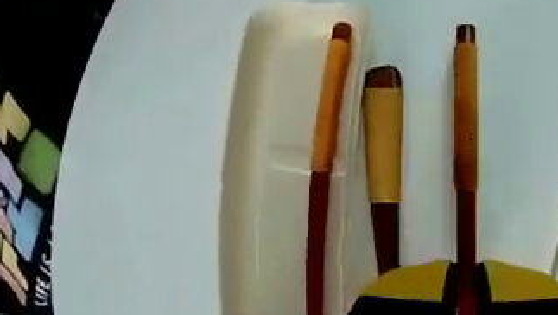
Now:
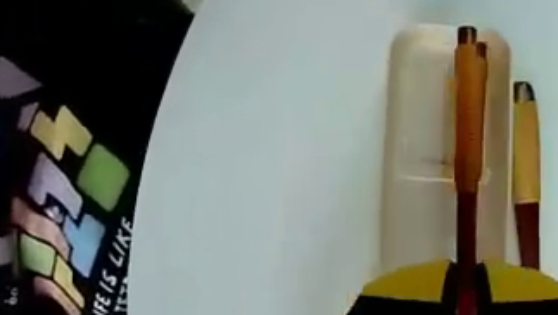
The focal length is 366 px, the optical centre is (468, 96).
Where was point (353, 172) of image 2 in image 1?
[225, 155]
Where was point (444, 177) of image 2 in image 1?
[305, 165]
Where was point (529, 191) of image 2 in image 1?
[386, 190]
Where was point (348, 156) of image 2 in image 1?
[221, 139]
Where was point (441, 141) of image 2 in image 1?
[304, 126]
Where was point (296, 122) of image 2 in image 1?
[183, 104]
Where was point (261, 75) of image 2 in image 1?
[161, 58]
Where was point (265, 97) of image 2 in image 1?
[161, 80]
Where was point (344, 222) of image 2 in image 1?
[216, 205]
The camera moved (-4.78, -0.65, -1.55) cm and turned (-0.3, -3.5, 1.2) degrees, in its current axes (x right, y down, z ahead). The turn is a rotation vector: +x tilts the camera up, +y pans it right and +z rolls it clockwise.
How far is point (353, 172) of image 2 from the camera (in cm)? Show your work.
Match in image 1: (225, 155)
Lens distortion: too large to triangulate
Depth by eye ≈ 15.9 cm
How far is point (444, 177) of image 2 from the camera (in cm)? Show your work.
Match in image 1: (305, 165)
Lens distortion: too large to triangulate
Depth by eye ≈ 15.8 cm
